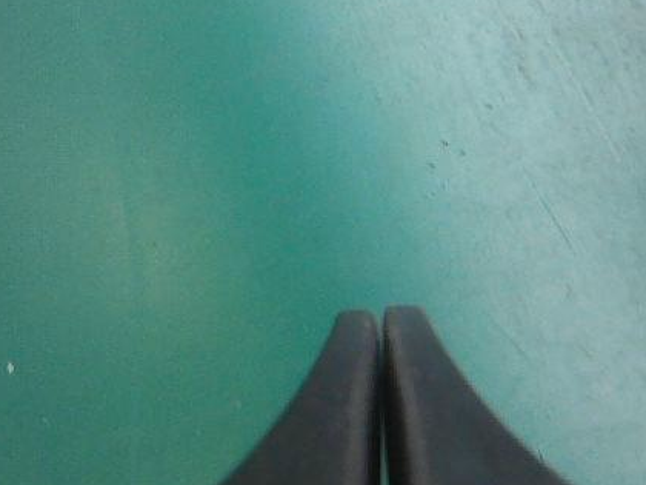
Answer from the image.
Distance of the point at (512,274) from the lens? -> 13.6 inches.
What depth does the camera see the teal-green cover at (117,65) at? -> 17.9 inches.
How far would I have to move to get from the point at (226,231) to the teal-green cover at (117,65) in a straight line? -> 5.3 inches.
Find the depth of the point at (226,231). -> 15.7 inches.
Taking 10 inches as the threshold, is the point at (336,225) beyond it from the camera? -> Yes.
